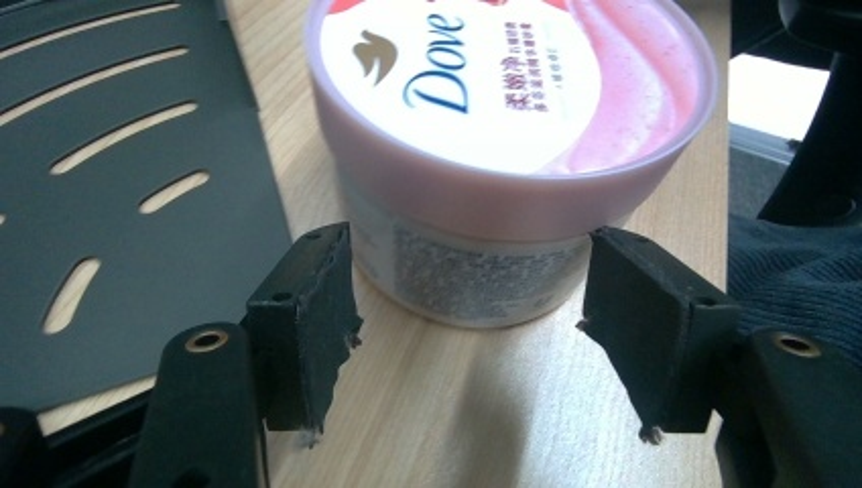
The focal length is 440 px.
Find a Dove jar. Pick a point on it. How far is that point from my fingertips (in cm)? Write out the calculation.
Where the fingertips would meet: pixel (468, 273), depth ≈ 11.4 cm
Dove jar: pixel (513, 112), depth ≈ 9.2 cm
Ahead = object depth - fingertip depth = 9.2 - 11.4 = -2.2 cm
Right of the fingertips ≈ 0.7 cm
Down from the fingertips ≈ -3.5 cm
Total distance = sqrt(ahead^2 + right^2 + down^2) = sqrt((-2.2)^2 + 0.7^2 + (-3.5)^2) = 4.2 cm
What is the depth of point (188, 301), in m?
0.14
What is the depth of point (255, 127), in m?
0.18
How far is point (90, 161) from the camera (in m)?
0.17
